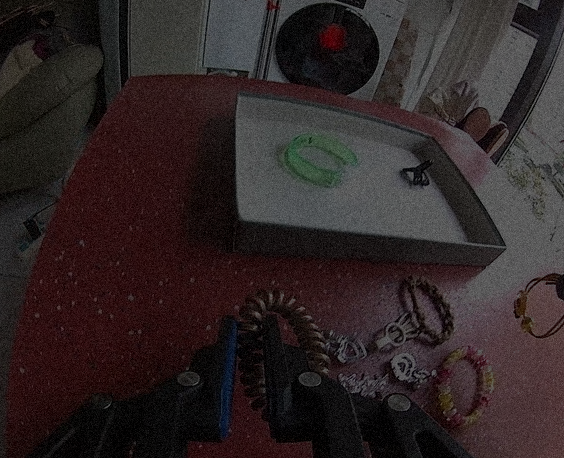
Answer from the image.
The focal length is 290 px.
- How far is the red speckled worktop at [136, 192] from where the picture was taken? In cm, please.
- Approximately 22.0 cm.
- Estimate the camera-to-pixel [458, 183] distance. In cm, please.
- Approximately 32.9 cm.
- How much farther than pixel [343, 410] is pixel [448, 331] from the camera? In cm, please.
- Approximately 13.2 cm.
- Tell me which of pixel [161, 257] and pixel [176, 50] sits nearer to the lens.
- Pixel [161, 257].
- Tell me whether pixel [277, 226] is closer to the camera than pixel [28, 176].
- Yes.
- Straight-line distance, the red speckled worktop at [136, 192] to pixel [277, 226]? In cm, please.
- Approximately 13.1 cm.
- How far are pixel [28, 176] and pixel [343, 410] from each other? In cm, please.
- Approximately 105.3 cm.
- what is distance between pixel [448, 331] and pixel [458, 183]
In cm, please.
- Approximately 22.1 cm.
